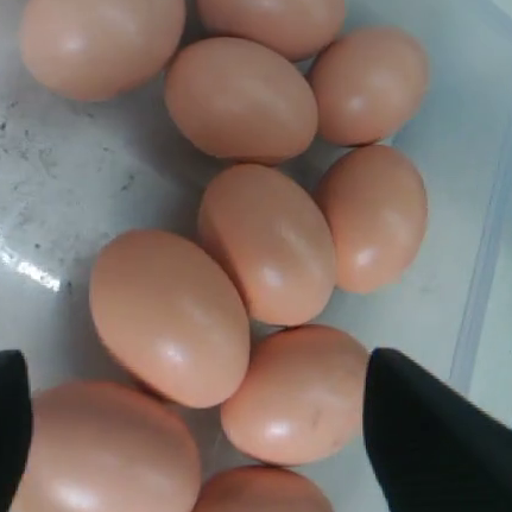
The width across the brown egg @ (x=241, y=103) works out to 0.051m.
